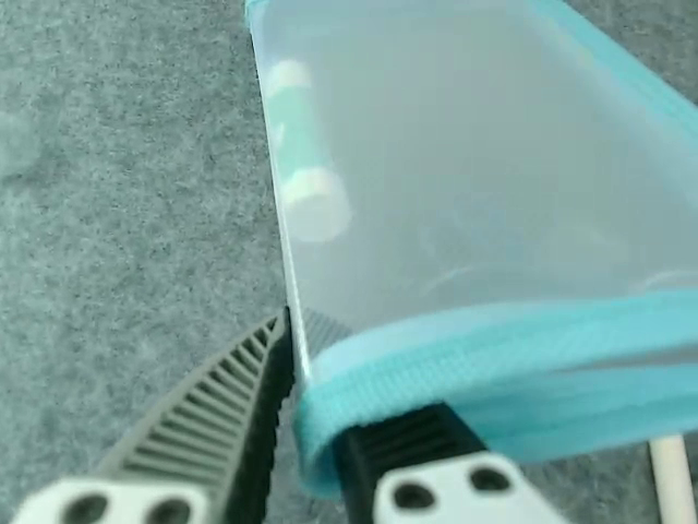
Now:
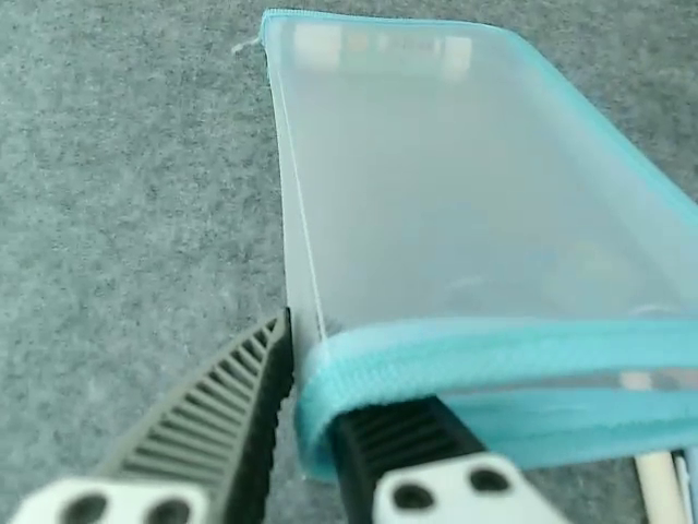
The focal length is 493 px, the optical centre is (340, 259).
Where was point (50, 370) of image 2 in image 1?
[102, 328]
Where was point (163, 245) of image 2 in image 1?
[214, 218]
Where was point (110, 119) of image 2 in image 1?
[169, 83]
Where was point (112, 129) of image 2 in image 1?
[171, 94]
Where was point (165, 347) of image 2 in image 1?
[211, 318]
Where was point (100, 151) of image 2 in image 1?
[158, 116]
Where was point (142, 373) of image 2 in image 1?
[188, 341]
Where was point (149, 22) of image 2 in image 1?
out of view
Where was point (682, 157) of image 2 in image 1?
out of view
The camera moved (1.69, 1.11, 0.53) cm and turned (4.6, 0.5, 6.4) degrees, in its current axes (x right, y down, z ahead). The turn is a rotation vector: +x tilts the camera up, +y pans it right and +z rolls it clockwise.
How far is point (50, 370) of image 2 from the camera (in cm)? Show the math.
Same point in image 1: (102, 328)
Lens distortion: small
With the camera's turn undone = (102, 328) rotated by (-4.6, -0.5, -6.4) degrees = (104, 396)
Disparity in x = 104 - 50 = 54 px
Pixels from centre = 104 - 340 = -236 px
Depth = (focal length * move right - pixels from centre * move ahead) / disparity = (493 * 1.69 - (-236) * 0.53) / 54 = (833.17 - (-125.08)) / 54 = 958.25 / 54 = 17.7 cm
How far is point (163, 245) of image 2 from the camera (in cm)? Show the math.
Same point in image 1: (214, 218)
Lens distortion: small
With the camera's turn undone = (214, 218) rotated by (-4.6, -0.5, -6.4) degrees = (208, 272)
Disparity in x = 208 - 163 = 45 px
Pixels from centre = 208 - 340 = -132 px
Depth = (focal length * move right - pixels from centre * move ahead) / disparity = (493 * 1.69 - (-132) * 0.53) / 45 = (833.17 - (-69.96)) / 45 = 903.13 / 45 = 20.1 cm
